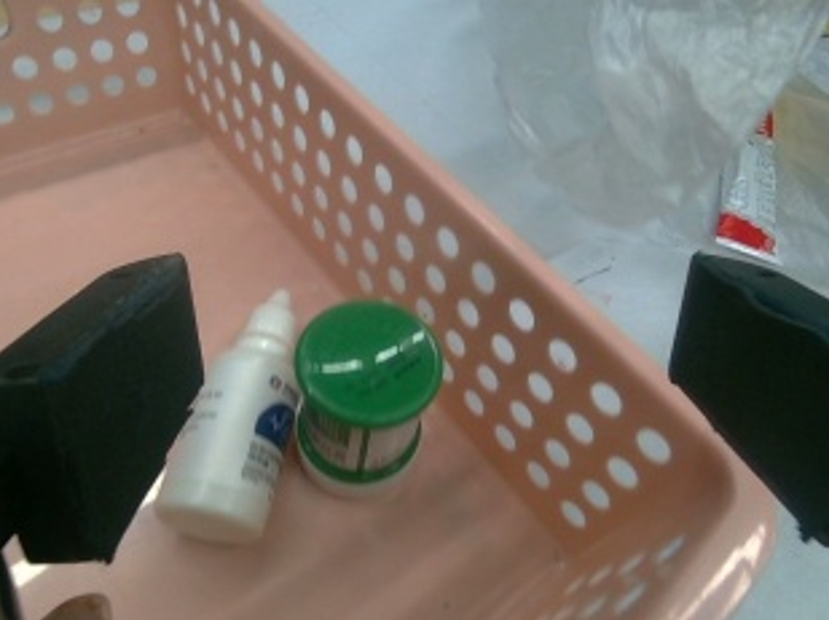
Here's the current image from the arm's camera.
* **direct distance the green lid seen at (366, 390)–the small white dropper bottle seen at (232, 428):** 4.2cm.
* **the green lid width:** 3.8cm.
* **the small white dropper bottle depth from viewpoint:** 16.3cm.
